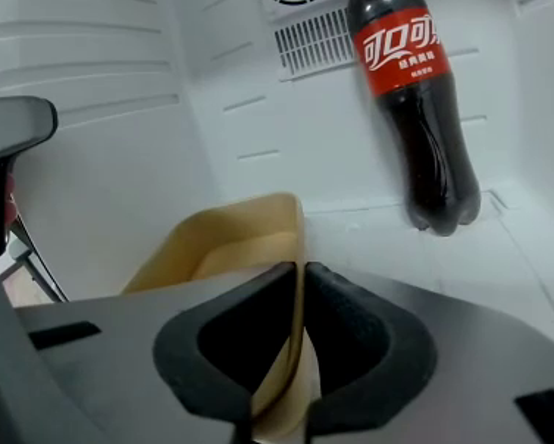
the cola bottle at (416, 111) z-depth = 141mm
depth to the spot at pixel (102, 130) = 199mm
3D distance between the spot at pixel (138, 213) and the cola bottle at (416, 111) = 311mm
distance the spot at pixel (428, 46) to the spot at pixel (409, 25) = 23mm
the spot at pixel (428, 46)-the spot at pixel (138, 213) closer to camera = The spot at pixel (428, 46)
